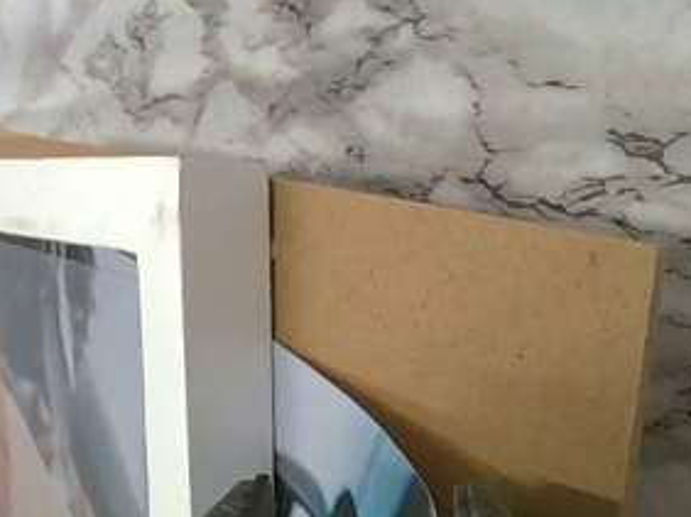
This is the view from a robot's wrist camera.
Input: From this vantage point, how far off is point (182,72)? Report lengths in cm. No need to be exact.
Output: around 33 centimeters
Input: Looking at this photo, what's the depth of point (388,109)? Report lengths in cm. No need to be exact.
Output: around 24 centimeters
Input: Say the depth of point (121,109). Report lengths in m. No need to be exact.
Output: around 0.37 meters
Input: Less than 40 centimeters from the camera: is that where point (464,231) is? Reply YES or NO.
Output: YES
